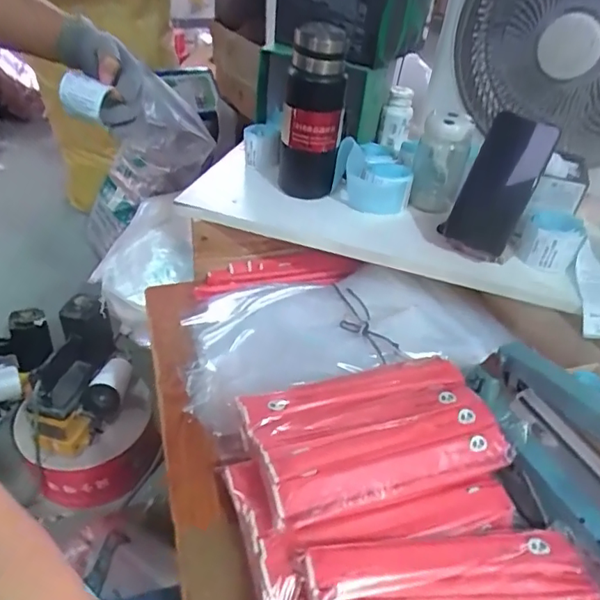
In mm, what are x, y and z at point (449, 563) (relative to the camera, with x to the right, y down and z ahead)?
(123, 217, 428)

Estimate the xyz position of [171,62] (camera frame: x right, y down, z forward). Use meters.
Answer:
(-0.355, -0.656, 1.440)

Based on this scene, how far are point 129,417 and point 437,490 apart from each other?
74.8cm

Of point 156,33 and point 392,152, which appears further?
point 156,33

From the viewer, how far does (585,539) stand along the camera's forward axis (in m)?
0.46

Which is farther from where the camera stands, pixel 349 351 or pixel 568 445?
pixel 349 351

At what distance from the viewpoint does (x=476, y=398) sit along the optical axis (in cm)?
54.5

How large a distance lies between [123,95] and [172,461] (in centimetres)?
42.8

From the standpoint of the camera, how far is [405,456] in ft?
1.59

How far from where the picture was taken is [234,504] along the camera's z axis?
477mm

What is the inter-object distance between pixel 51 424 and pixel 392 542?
0.69 metres

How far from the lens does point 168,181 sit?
148.8cm

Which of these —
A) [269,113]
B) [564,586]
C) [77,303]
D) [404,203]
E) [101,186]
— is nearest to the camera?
[564,586]

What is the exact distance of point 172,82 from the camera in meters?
1.43

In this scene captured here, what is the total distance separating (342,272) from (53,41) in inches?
18.84

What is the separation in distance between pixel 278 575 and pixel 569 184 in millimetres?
552

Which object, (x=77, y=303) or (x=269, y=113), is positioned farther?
(x=77, y=303)

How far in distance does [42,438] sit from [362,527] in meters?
0.72

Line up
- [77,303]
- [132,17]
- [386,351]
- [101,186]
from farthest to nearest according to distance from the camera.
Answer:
[101,186], [132,17], [77,303], [386,351]

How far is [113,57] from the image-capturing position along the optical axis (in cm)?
60.8

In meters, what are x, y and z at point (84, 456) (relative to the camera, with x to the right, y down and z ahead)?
(-0.400, 0.291, 0.965)

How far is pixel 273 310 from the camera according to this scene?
0.68 m

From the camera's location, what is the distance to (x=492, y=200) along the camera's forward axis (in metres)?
0.90
